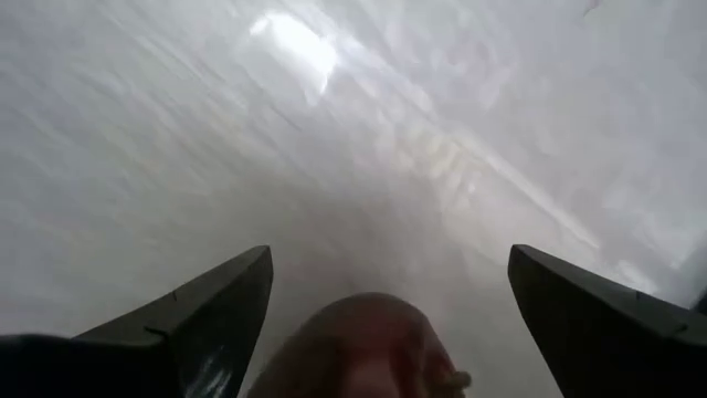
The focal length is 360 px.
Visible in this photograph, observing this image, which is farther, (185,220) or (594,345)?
(185,220)

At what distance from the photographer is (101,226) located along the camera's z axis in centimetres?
13.5

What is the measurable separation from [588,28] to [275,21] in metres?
0.123

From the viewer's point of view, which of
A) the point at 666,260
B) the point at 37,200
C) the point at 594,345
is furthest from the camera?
the point at 666,260

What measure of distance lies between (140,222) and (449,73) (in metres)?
0.133

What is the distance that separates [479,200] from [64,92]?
16.2cm

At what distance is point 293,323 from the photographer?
5.85 inches

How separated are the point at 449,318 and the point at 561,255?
5.6 centimetres

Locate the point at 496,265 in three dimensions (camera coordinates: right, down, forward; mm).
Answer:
(58, 27, 150)

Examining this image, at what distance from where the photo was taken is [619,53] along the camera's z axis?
143mm

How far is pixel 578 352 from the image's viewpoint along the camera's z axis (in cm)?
7.7

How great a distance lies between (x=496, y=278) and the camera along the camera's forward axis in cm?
15.1

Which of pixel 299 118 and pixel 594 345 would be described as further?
pixel 299 118

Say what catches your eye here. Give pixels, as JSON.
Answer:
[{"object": "dark-red apple", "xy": [365, 348]}]

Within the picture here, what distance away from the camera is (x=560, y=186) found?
14.8cm

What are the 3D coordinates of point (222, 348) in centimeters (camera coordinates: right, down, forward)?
(-2.9, 3.1, 7.5)

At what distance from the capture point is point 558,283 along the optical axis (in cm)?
8.3

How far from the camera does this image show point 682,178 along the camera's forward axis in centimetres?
15.3
